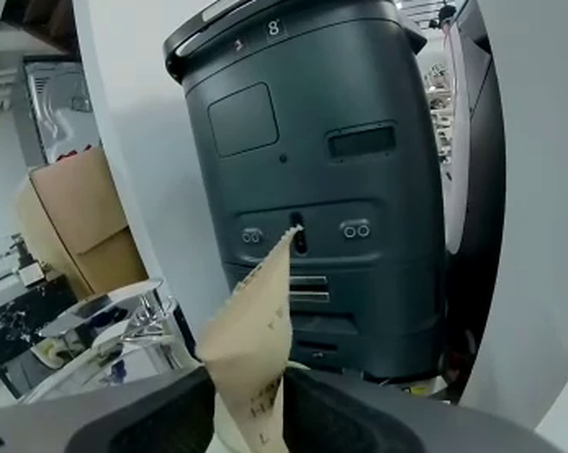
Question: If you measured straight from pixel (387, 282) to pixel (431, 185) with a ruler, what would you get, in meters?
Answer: 0.206 m

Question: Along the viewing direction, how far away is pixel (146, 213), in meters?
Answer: 0.622 m

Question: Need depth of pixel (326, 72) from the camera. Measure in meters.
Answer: 0.407 m

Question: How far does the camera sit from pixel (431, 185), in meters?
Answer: 0.449 m

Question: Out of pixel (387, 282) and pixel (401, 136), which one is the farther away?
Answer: pixel (387, 282)

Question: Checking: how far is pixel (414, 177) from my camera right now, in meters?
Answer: 0.432 m

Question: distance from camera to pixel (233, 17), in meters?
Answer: 0.400 m

